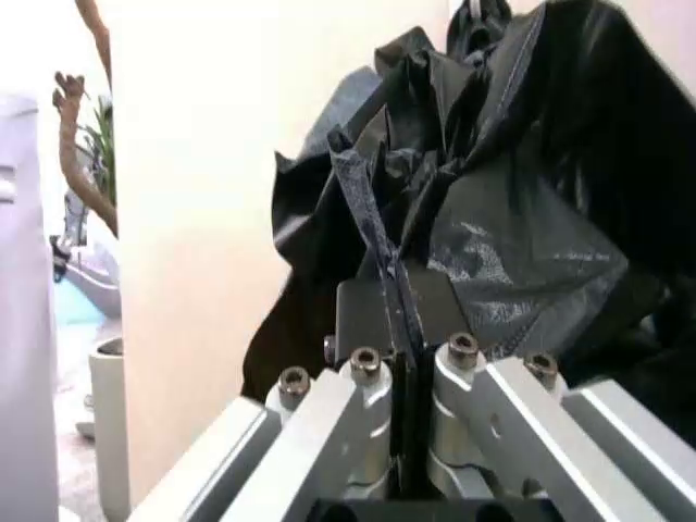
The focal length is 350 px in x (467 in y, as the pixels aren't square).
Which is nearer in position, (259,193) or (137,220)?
(259,193)

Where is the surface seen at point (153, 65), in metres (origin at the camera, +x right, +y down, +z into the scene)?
(-0.289, -0.224, 0.527)

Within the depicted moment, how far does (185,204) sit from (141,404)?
262mm

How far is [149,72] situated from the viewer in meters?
0.533

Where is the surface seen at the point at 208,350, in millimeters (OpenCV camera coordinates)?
(-191, 91, 492)

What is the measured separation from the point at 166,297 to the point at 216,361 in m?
0.121

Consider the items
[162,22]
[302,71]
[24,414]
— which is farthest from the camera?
[24,414]

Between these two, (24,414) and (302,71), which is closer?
(302,71)

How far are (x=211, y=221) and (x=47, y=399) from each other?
3.120 feet

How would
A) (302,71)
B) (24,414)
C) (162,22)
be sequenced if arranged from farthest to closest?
1. (24,414)
2. (162,22)
3. (302,71)

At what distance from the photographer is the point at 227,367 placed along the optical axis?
18.68 inches

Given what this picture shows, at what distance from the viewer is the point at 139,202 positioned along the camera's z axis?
554mm

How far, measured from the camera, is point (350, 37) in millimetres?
378

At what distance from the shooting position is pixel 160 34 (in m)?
0.520

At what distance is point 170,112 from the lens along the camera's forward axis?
20.27 inches

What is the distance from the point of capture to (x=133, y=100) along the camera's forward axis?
55.3 centimetres

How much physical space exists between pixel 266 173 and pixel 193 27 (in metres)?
0.208

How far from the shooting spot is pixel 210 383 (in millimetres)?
491

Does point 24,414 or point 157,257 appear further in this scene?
point 24,414

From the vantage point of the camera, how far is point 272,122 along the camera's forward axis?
43.0 cm

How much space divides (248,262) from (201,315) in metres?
0.105

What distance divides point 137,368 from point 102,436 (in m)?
0.480

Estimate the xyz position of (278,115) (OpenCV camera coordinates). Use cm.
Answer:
(-8.0, -13.4, 42.5)
